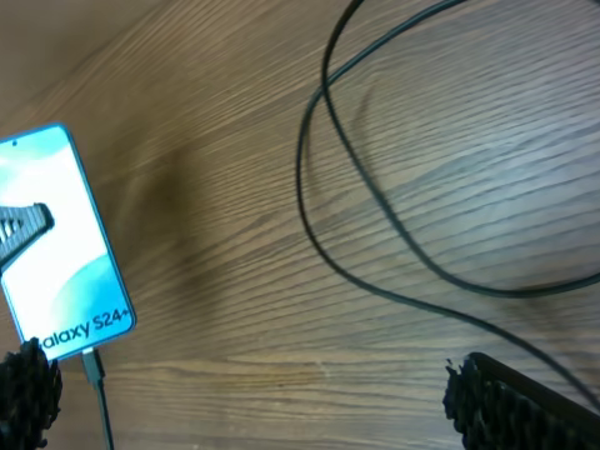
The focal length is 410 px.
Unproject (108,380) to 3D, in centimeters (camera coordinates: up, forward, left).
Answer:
(-18.0, 45.1, 22.2)

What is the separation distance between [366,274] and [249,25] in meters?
0.249

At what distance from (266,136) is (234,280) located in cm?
13.4

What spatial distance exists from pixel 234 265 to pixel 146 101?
8.32 inches

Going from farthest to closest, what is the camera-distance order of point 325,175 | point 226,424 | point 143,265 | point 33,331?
1. point 143,265
2. point 226,424
3. point 325,175
4. point 33,331

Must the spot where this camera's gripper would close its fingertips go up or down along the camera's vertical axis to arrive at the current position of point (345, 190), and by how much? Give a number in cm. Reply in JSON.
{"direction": "up", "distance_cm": 6.2}

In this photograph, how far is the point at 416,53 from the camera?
0.995 ft

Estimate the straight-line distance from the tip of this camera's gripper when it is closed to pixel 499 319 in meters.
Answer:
0.230

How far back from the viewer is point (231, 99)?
1.243ft

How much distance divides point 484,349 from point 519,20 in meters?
0.216

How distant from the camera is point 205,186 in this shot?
15.40 inches

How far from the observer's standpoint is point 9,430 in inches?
2.87

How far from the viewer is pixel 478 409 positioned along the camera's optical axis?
9.1 cm

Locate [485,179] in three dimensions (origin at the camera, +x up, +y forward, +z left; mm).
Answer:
(31, 281, -123)

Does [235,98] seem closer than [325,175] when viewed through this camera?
No

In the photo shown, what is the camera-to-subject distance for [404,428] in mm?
302

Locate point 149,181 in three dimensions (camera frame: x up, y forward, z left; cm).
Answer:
(4.7, 42.6, 16.3)

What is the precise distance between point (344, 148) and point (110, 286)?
0.203m

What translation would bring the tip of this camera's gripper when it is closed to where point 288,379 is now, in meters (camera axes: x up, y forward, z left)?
(-0.097, 0.251, 0.002)

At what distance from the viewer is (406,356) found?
0.992 ft

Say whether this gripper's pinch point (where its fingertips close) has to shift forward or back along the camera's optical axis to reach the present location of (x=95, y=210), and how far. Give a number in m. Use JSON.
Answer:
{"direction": "forward", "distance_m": 0.178}

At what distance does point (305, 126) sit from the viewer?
0.342 meters

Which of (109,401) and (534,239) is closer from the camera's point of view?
(534,239)

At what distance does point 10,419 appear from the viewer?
0.072 metres

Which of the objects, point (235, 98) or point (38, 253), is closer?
point (38, 253)

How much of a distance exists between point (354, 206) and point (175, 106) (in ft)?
0.726

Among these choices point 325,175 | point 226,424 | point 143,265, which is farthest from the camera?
point 143,265
